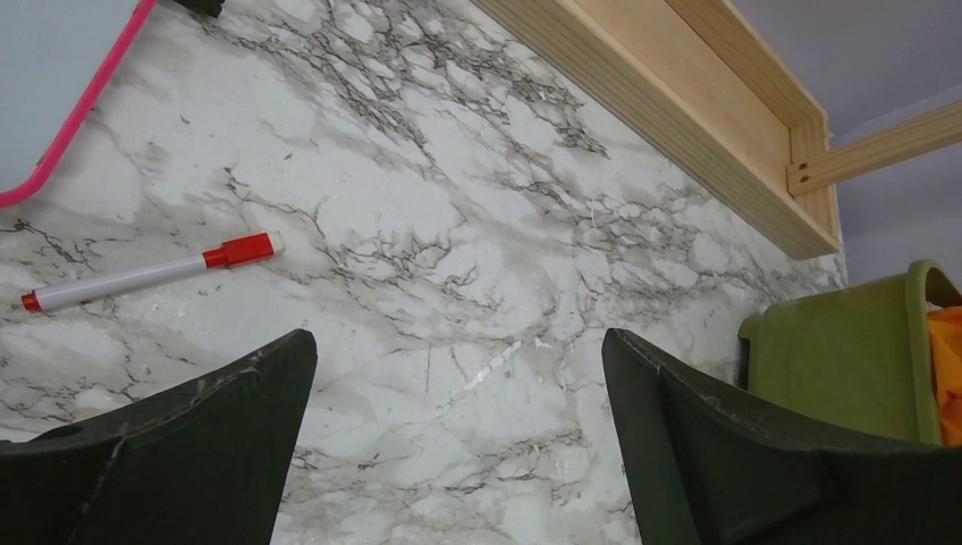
Is the tool tip left of the red-capped marker? Answer yes or no.
Answer:
no
Camera-to-red-capped marker range? Tell me briefly.
Answer:
26 cm.
